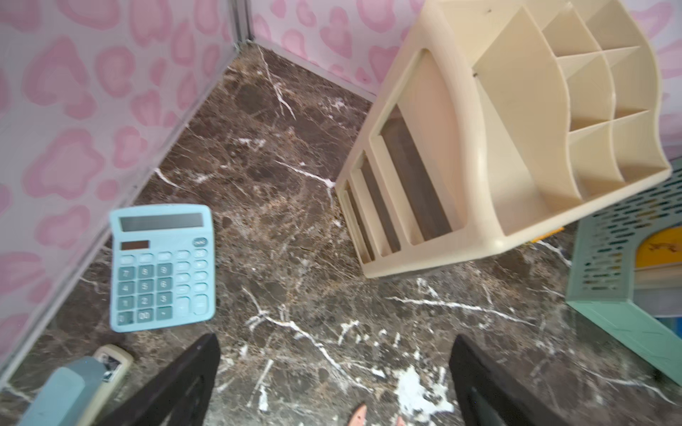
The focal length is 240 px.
Relative to the gripper, is the blue calculator at pixel (162, 267) on the left? Format: JSON
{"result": true}
What advance is still needed to bring the fingertips level with the blue calculator at pixel (162, 267), in cm? Format: JSON
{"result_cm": 18}
